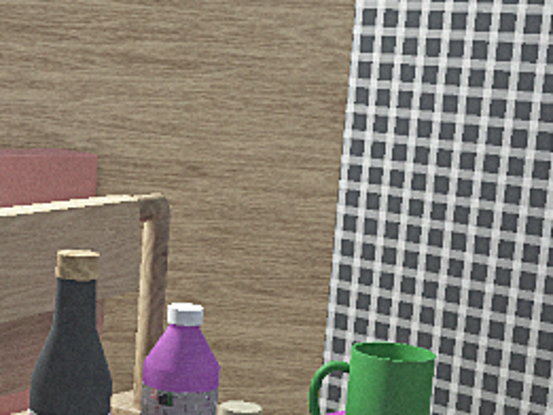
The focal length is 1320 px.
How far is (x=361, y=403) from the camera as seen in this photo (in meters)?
1.244

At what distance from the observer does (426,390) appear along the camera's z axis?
124.8cm

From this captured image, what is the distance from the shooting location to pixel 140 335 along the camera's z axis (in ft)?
4.413

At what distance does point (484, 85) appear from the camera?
1.606 m

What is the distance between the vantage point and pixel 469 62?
161.8 centimetres

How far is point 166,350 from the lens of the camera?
3.615 feet
